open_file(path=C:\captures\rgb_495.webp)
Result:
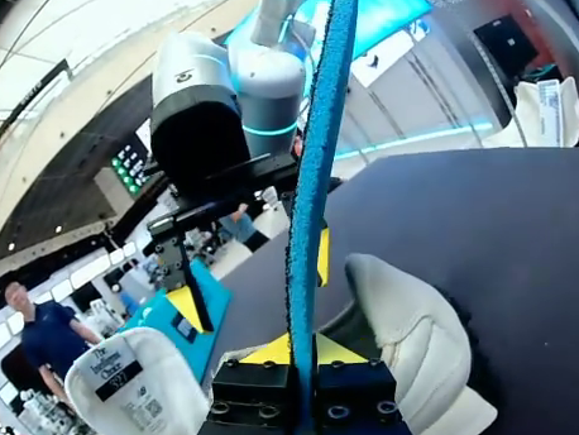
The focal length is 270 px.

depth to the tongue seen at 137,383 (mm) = 119
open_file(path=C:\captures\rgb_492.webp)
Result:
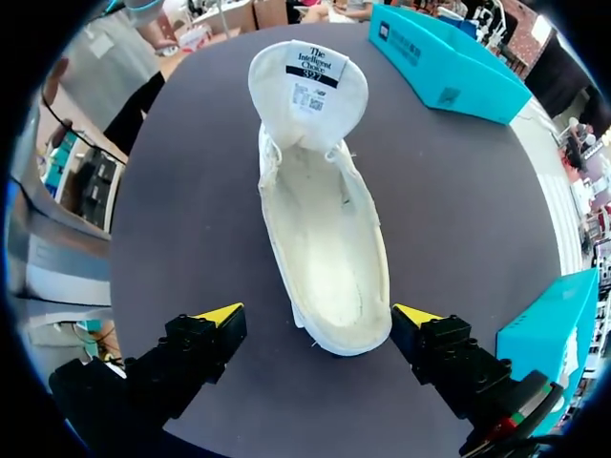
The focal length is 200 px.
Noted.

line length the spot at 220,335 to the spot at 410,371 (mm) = 228
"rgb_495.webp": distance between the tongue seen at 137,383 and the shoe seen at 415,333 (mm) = 156
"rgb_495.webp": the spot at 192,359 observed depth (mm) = 392
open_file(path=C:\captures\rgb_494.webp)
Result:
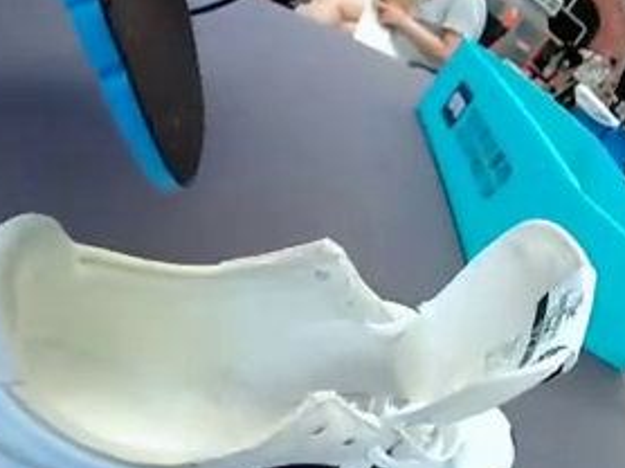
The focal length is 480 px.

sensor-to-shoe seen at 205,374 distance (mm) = 173
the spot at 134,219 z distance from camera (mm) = 292
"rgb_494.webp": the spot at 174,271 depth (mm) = 163
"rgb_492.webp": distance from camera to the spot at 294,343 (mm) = 199
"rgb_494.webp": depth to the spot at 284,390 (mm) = 179
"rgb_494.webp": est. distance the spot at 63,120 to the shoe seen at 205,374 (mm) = 264
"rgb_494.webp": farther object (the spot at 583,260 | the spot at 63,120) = spot at 63,120
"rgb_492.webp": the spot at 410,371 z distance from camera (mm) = 185
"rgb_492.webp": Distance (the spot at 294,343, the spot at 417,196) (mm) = 235
